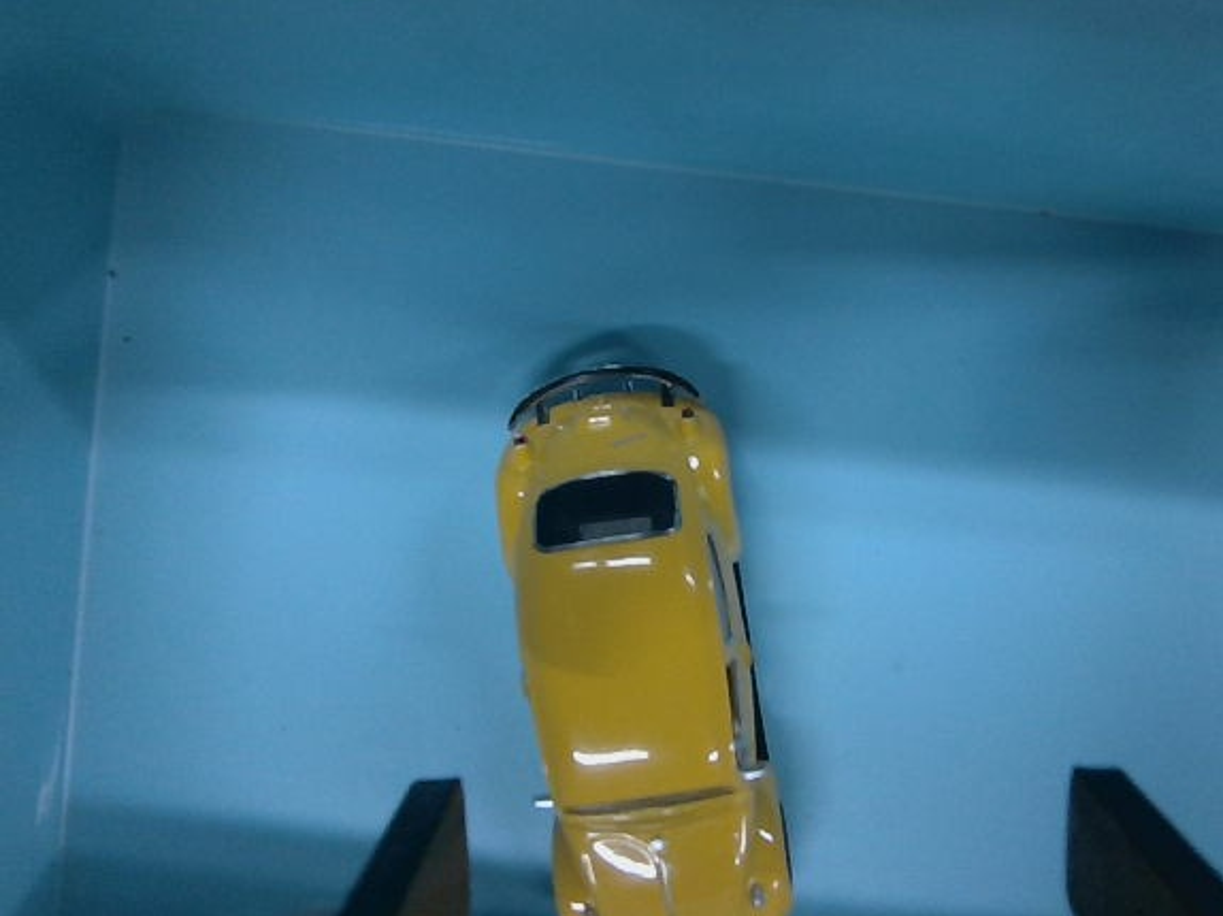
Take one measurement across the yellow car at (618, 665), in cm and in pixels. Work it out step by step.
True size ~ 4.3 cm
Edges: (525, 680), (748, 646)
Size in pixels = sqrt((748 - 525)**2 + (680 - 646)**2) = 226 px
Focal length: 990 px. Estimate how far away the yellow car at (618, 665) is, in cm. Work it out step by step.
Distance from the camera = focal length * true size / size in pixels = 990 * 4.3 / 226 = 18.8 cm
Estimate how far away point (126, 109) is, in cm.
21.3
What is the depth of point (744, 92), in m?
0.166
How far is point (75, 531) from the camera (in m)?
0.219
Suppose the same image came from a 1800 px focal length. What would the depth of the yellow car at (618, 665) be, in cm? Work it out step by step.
Distance from the camera = focal length * true size / size in pixels = 1800 * 4.3 / 226 = 34.2 cm
